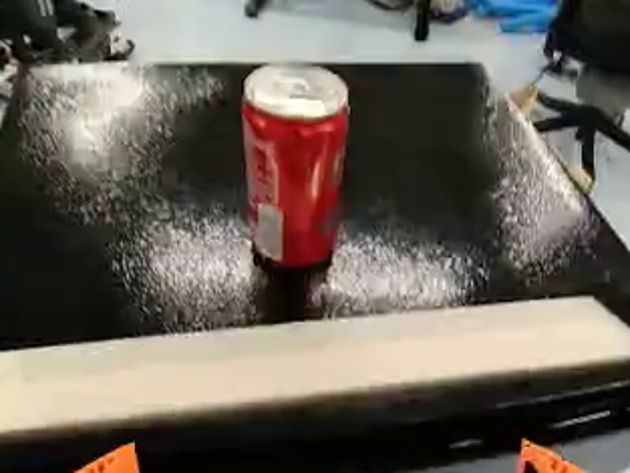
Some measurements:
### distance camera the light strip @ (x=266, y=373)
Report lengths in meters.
0.264 m

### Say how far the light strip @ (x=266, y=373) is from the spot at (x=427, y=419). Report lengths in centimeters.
9.5 cm

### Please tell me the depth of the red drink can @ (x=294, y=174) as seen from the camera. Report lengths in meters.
0.292 m

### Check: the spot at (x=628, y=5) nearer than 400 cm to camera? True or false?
True

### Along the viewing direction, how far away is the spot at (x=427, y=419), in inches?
10.0 in

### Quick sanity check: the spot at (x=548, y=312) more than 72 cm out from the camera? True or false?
False

